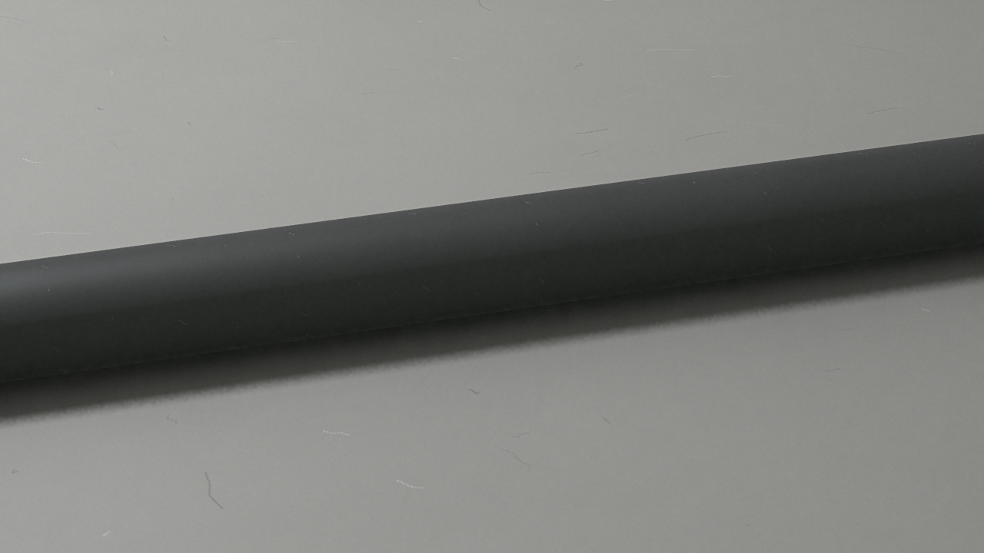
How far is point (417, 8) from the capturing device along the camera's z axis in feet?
1.979

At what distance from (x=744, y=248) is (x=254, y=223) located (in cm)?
12.2

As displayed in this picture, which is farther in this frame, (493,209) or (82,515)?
(493,209)

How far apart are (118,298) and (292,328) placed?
0.120ft

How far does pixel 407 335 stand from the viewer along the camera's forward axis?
428mm

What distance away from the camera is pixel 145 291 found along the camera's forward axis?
40.5 cm

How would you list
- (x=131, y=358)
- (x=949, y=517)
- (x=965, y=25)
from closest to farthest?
1. (x=949, y=517)
2. (x=131, y=358)
3. (x=965, y=25)

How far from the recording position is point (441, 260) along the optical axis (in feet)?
1.364

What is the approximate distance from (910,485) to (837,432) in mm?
22

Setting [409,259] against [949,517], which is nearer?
[949,517]

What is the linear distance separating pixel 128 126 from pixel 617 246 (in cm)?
16.9

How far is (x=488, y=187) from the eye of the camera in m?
0.491

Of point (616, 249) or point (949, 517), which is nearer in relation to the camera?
point (949, 517)

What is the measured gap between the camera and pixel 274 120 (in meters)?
0.532

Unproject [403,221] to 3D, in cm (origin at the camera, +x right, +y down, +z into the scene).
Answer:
(-1.9, -1.2, 41.9)

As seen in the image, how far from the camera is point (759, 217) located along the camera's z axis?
1.404 feet

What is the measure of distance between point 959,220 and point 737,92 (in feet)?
0.368

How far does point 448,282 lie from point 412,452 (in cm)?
4.5

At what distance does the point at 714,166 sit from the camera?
497 millimetres

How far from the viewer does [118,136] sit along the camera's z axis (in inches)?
20.73

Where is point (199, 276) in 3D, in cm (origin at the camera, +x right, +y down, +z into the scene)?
(-6.0, 0.0, 40.7)

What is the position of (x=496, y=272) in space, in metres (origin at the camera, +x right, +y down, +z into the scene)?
(0.001, -0.001, 0.418)

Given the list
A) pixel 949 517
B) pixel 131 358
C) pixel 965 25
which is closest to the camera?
pixel 949 517
